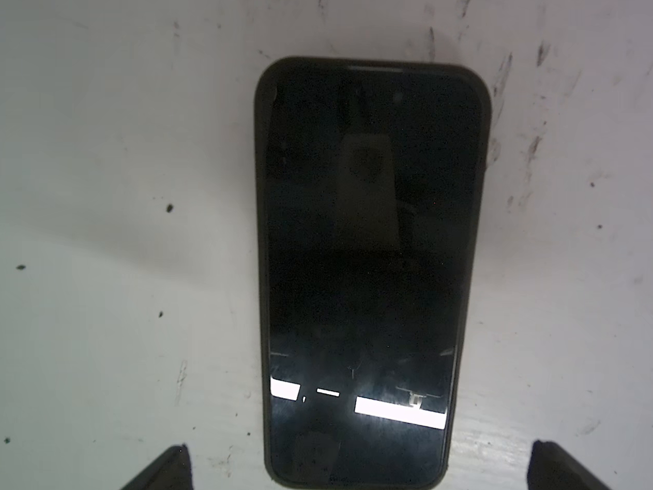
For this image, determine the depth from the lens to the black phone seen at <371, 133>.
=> Approximately 112 millimeters.
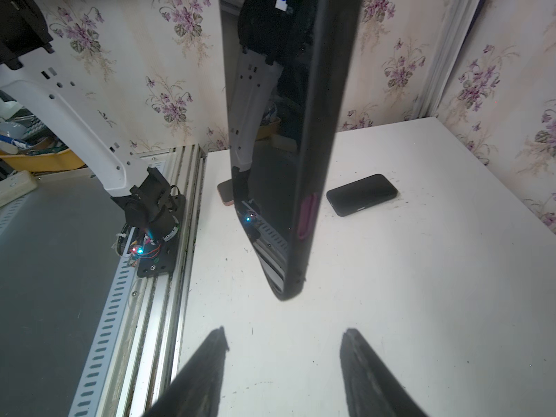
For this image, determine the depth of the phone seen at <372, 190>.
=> Approximately 541 millimeters.
